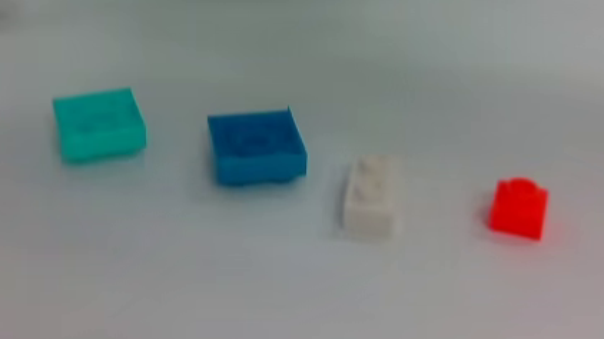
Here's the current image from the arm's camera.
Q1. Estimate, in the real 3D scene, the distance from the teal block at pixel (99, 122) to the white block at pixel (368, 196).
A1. They're about 104 millimeters apart.

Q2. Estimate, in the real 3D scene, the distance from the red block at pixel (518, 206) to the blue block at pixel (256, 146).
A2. They're about 87 millimeters apart.

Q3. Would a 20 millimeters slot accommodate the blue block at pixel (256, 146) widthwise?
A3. no

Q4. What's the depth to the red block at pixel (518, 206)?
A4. The red block at pixel (518, 206) sits about 277 millimeters away.

